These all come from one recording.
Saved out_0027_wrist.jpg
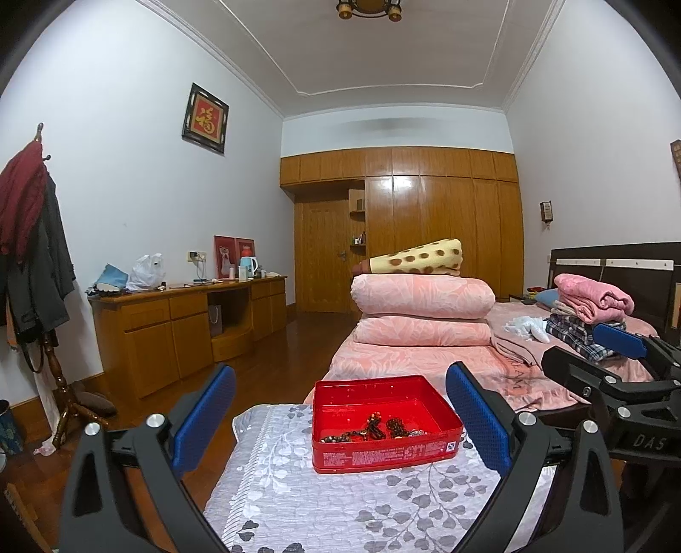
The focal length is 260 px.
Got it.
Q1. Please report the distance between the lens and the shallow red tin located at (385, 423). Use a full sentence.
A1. The distance between the lens and the shallow red tin located at (385, 423) is 0.47m.

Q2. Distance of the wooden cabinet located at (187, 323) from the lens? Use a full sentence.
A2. The wooden cabinet located at (187, 323) has a depth from the camera of 1.56m.

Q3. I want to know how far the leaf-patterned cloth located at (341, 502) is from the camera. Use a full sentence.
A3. The leaf-patterned cloth located at (341, 502) appears at a camera distance of 0.28m.

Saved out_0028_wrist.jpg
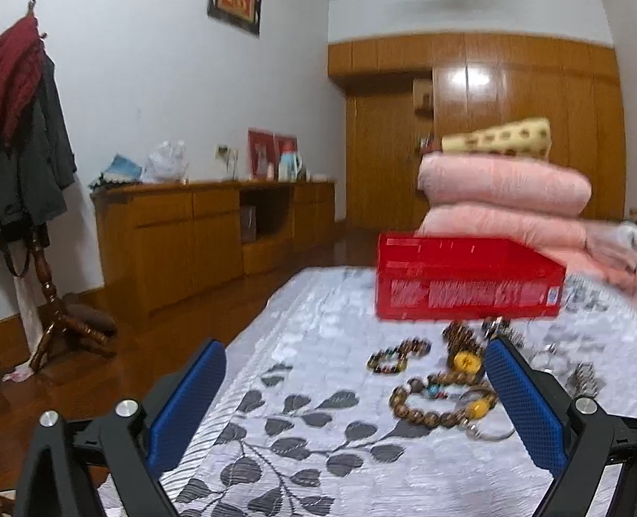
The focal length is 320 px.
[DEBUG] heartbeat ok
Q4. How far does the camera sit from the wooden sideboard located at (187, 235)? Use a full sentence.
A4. The camera is separated from the wooden sideboard located at (187, 235) by 1.61m.

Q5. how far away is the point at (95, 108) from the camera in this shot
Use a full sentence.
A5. The camera sees the point at (95, 108) at a depth of 1.35m.

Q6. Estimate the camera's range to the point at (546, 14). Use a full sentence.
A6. The camera depth at the point at (546, 14) is 2.18m.

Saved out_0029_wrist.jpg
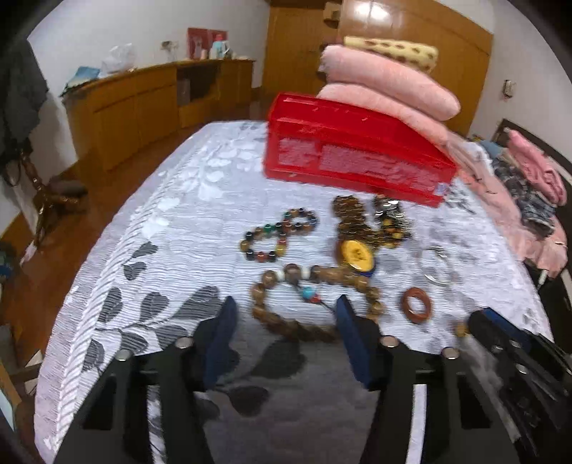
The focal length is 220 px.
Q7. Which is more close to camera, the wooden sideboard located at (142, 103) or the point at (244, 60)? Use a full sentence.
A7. Between the wooden sideboard located at (142, 103) and the point at (244, 60), the one that comes first in depth is the wooden sideboard located at (142, 103).

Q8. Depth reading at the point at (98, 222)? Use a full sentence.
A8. The z-distance from the camera to the point at (98, 222) is 0.80m.

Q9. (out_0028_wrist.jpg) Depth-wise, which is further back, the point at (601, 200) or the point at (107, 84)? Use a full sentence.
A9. Between the point at (107, 84) and the point at (601, 200), the one that lies farther from the camera is the point at (601, 200).

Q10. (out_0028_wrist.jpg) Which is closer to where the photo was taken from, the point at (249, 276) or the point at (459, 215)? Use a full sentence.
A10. The point at (249, 276) and the point at (459, 215) differ in depth, and the closer of them is the point at (459, 215).

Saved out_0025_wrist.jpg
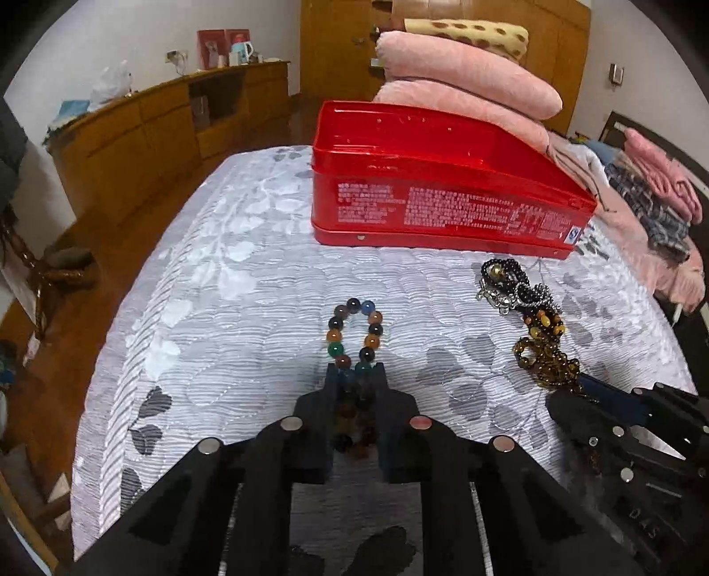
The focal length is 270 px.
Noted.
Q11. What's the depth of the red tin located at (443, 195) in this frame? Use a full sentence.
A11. The estimated depth of the red tin located at (443, 195) from the camera is 0.16m.

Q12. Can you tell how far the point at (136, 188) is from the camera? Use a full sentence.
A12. The distance from the camera to the point at (136, 188) is 0.97m.

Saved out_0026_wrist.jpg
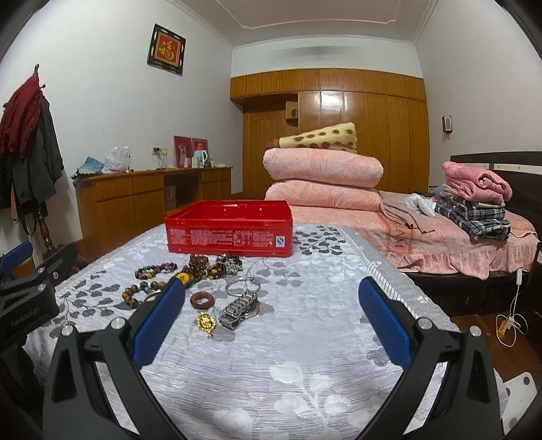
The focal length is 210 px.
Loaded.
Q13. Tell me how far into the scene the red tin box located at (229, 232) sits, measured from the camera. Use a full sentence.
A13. Measured from the camera, the red tin box located at (229, 232) is 0.37m away.

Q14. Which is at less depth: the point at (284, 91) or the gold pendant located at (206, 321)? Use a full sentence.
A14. Between the point at (284, 91) and the gold pendant located at (206, 321), the one that comes first in depth is the gold pendant located at (206, 321).

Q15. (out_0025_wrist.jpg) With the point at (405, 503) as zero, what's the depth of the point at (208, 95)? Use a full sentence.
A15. The depth gap between the point at (405, 503) and the farther point at (208, 95) is 1.21m.

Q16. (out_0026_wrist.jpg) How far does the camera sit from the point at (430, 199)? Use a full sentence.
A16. The point at (430, 199) is at a depth of 1.13m.

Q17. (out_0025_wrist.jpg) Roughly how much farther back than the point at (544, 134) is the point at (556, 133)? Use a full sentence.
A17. Seen from the camera, the point at (556, 133) lies further off than the point at (544, 134) by about 1.41m.

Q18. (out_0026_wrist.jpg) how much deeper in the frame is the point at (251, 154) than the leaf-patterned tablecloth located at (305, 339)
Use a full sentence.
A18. The depth gap between the leaf-patterned tablecloth located at (305, 339) and the farther point at (251, 154) is 3.97m.

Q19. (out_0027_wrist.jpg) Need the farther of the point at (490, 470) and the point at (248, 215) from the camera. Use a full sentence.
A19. Depth comparison of the point at (490, 470) and the point at (248, 215): the farther is the point at (248, 215).

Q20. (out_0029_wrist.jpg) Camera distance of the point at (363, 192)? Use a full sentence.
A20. The distance from the camera to the point at (363, 192) is 0.24m.

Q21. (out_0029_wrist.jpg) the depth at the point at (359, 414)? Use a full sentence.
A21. The camera depth at the point at (359, 414) is 0.09m.

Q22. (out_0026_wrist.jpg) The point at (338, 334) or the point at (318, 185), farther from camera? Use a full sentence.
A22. Between the point at (338, 334) and the point at (318, 185), the one lying at greater depth is the point at (318, 185).

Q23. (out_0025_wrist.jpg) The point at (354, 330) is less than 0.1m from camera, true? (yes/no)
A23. no

